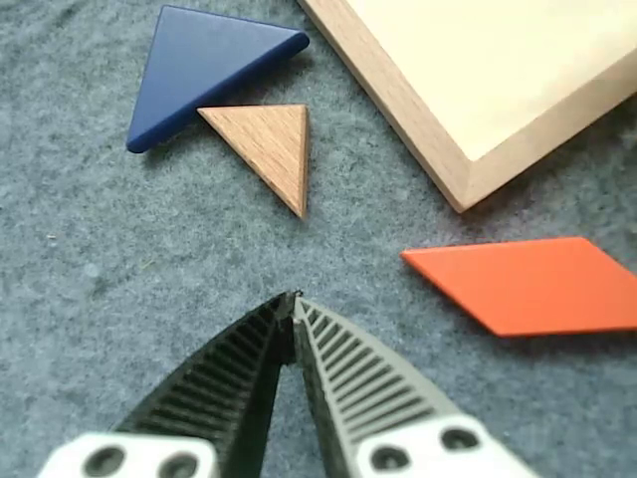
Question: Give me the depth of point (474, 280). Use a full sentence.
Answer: The camera sees point (474, 280) at a depth of 4.8 inches.

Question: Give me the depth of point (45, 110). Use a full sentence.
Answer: The camera sees point (45, 110) at a depth of 6.1 inches.

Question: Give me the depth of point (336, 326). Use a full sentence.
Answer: The camera sees point (336, 326) at a depth of 4.4 inches.

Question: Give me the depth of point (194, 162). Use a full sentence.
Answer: The camera sees point (194, 162) at a depth of 5.7 inches.

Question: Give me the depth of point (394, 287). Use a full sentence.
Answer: The camera sees point (394, 287) at a depth of 5.3 inches.

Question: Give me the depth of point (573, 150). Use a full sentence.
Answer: The camera sees point (573, 150) at a depth of 5.1 inches.

